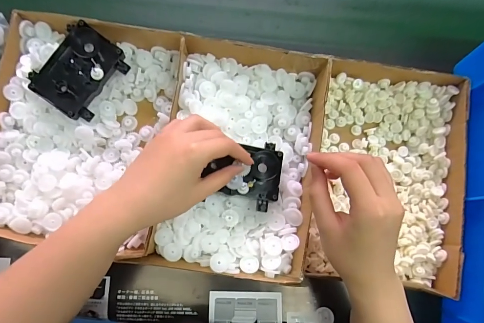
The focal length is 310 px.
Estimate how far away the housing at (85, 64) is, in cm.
37.6
